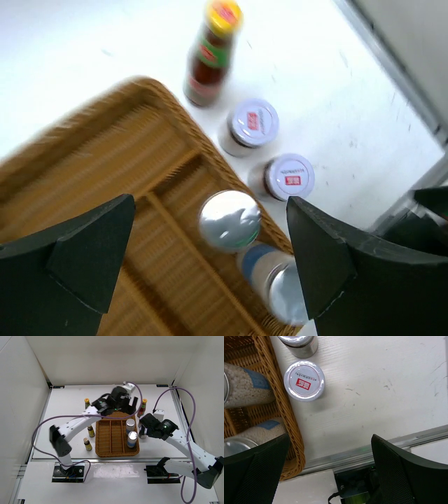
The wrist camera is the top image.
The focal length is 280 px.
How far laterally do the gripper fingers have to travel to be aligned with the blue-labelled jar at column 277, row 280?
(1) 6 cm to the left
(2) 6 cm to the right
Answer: (2)
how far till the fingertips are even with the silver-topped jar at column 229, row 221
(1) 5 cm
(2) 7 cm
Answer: (1)
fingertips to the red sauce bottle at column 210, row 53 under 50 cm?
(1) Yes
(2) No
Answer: (1)
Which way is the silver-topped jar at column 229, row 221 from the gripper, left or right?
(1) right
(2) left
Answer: (1)
